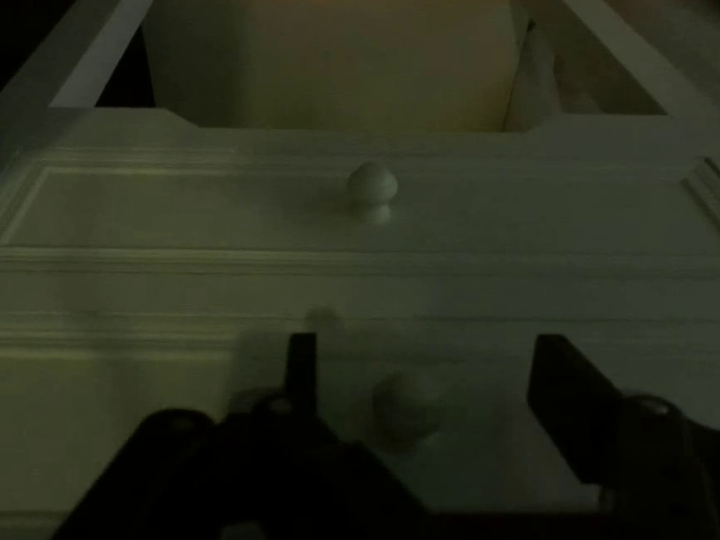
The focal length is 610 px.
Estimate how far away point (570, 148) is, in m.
0.270
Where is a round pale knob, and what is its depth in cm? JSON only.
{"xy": [370, 184], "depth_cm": 23.0}
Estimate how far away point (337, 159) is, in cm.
26.2
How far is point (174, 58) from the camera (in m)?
0.592
